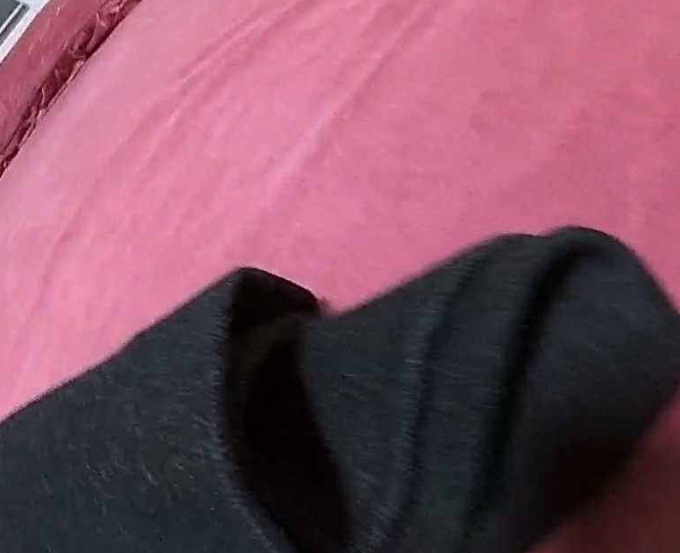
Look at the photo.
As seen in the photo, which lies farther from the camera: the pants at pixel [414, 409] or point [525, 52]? Point [525, 52] is further.
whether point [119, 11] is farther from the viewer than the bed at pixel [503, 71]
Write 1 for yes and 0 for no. 1
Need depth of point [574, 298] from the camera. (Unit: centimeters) Somewhere near 9.0 cm.
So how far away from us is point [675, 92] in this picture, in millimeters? About 106 mm.
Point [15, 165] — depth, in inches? It's about 29.0 in away.
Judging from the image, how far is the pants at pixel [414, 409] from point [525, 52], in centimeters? Looks like 10.8 cm.
